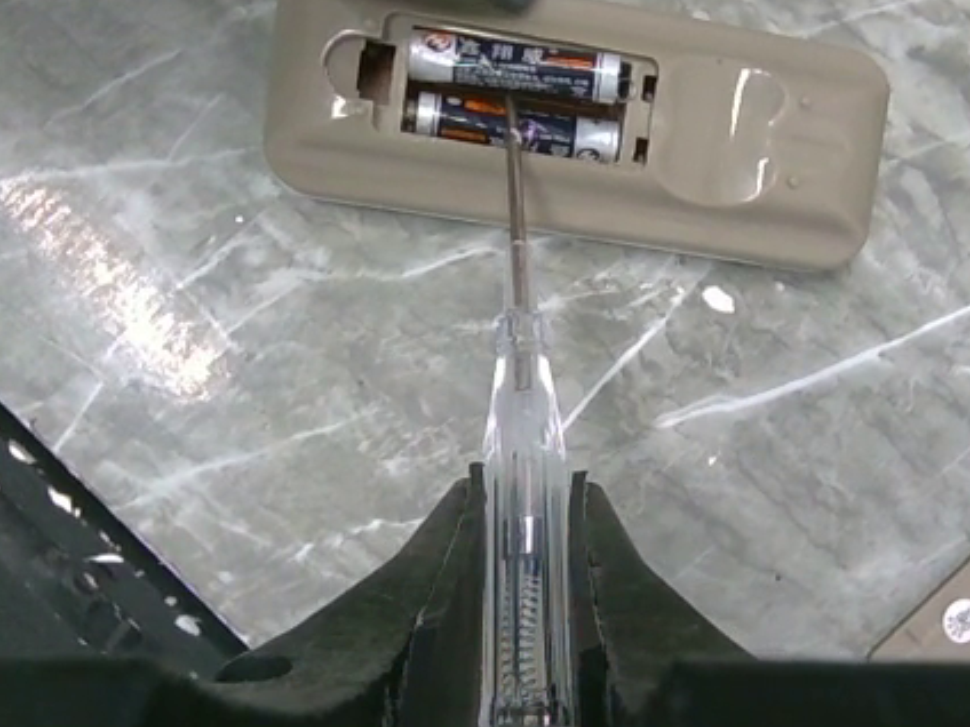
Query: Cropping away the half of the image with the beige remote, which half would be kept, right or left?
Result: Left
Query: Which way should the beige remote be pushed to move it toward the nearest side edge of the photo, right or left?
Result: Right
